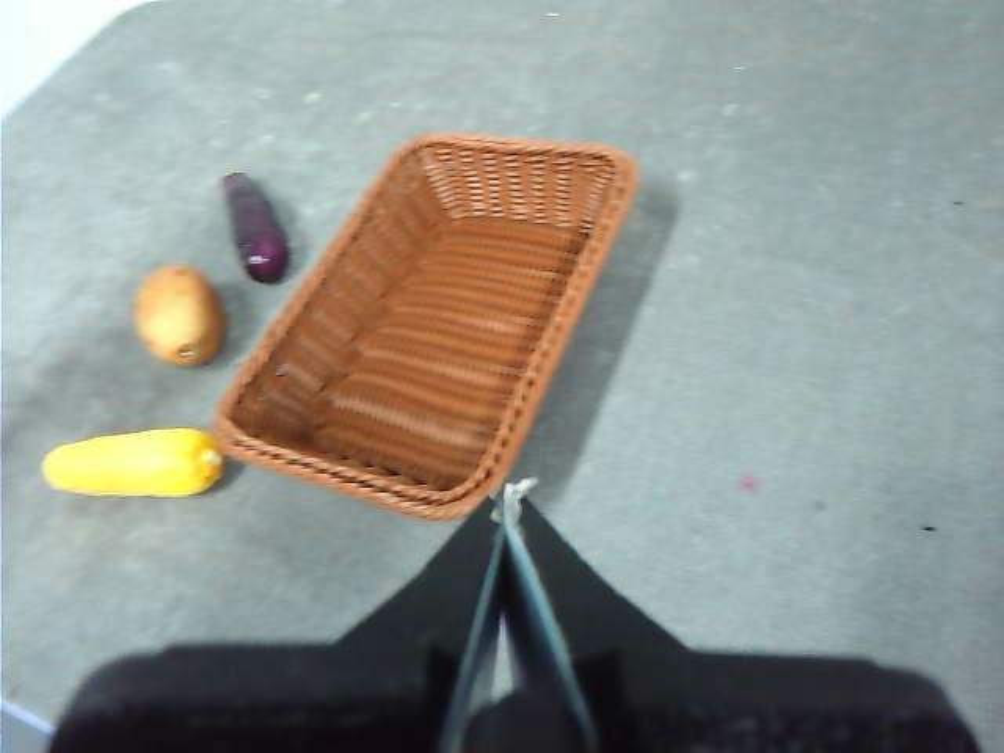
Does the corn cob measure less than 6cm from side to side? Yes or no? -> yes
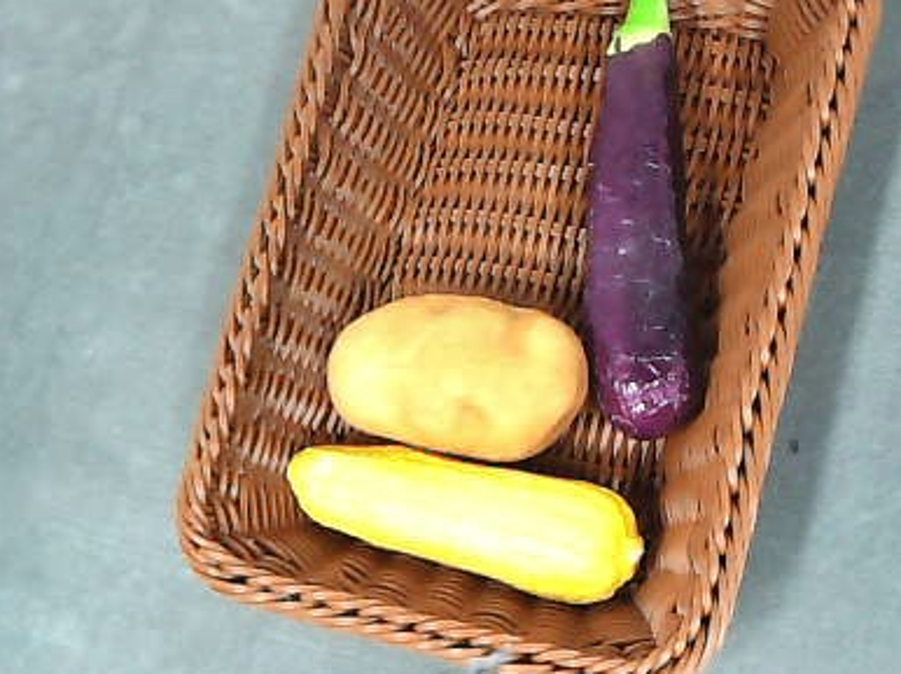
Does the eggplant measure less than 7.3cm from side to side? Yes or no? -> yes
